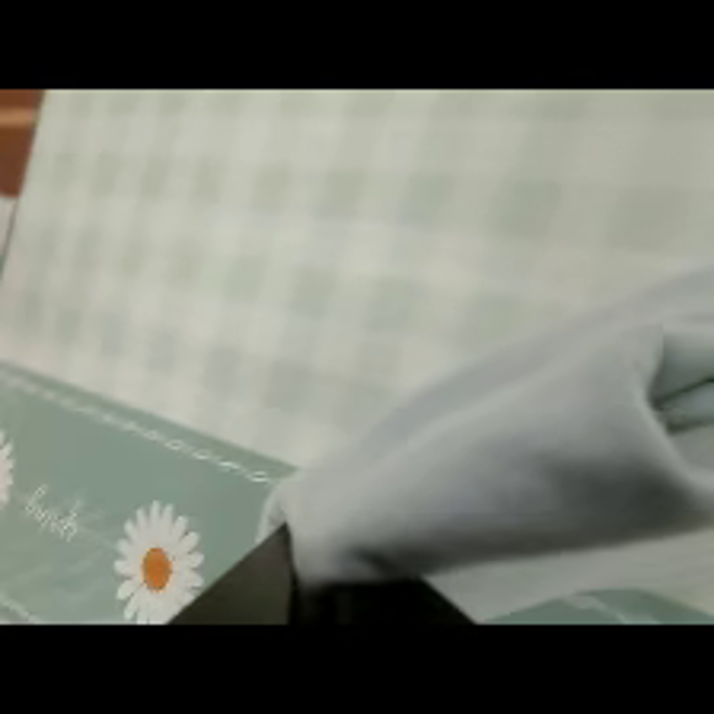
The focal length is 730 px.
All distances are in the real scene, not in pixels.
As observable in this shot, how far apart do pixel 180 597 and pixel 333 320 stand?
0.290 meters

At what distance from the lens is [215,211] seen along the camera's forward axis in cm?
66.1

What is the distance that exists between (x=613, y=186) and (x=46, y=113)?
644 millimetres

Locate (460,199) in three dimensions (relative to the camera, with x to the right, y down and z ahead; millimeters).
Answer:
(106, -140, 516)

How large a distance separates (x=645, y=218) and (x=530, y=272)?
0.074m

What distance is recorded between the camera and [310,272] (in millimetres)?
592

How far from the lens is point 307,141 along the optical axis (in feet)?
1.978

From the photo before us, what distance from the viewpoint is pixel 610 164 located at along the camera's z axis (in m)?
0.458

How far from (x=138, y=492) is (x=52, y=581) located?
164 millimetres

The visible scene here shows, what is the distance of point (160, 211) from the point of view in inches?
27.73

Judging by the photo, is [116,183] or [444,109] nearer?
[444,109]

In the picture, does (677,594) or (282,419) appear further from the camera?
(282,419)

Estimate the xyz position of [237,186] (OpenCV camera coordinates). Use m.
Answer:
(-0.064, -0.186, 0.646)

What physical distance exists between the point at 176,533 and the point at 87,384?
0.196m

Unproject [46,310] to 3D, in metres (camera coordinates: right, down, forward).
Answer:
(-0.290, -0.095, 0.804)

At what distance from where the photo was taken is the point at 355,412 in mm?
559

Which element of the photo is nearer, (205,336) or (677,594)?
(677,594)

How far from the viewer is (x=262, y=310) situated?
61.8 cm

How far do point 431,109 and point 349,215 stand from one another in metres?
0.097

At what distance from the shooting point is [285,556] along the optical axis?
0.165 m

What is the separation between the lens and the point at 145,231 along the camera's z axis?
717mm
